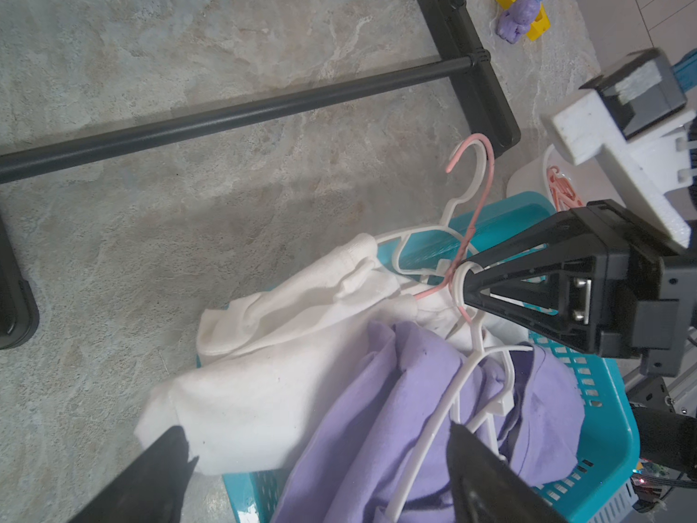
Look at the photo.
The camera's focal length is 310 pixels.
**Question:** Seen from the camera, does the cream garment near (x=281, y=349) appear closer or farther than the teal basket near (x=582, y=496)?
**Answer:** closer

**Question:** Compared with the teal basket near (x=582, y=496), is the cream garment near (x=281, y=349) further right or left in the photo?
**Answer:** left

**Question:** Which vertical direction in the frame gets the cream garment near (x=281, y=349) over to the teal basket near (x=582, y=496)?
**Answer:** down

